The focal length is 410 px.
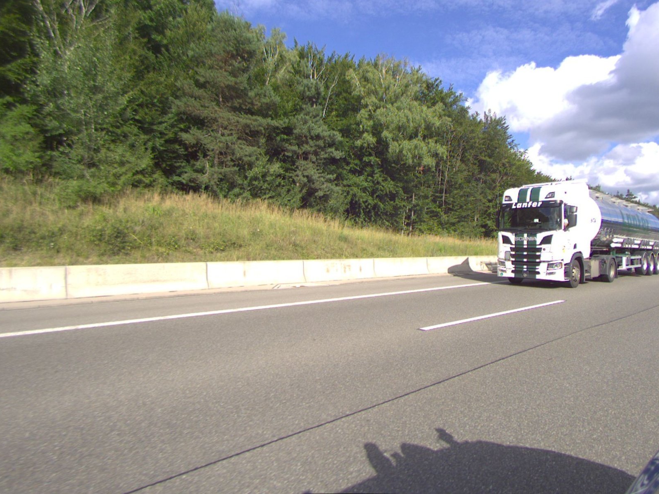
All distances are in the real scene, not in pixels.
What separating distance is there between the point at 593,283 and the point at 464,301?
8.10 m

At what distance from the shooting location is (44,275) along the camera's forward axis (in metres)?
10.1

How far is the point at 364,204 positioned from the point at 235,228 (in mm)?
19159

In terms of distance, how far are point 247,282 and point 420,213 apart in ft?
125

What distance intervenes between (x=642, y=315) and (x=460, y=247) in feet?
66.0

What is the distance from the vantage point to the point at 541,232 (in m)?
13.9

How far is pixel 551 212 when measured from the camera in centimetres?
1731

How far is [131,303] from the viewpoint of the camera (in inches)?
394

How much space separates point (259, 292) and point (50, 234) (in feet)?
24.3

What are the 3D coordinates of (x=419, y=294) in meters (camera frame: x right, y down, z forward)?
(2.61, 1.33, 11.71)

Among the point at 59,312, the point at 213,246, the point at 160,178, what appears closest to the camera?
the point at 59,312

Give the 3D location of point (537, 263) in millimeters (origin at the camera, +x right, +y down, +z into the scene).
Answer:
(7348, 550, 14086)

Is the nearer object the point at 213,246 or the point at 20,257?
the point at 20,257

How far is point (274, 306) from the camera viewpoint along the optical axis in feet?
31.2

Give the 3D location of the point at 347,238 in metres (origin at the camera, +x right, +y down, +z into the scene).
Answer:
(0.98, -0.47, 21.89)

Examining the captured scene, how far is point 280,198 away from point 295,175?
10.2ft

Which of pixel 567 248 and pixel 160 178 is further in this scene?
pixel 160 178

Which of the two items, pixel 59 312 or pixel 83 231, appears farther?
pixel 83 231

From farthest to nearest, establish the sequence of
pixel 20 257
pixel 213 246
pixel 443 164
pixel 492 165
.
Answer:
pixel 492 165 > pixel 443 164 > pixel 213 246 > pixel 20 257

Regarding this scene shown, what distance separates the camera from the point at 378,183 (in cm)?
3776

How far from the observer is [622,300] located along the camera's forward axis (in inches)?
413

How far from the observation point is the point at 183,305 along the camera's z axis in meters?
9.61

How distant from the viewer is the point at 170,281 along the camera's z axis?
11857 mm
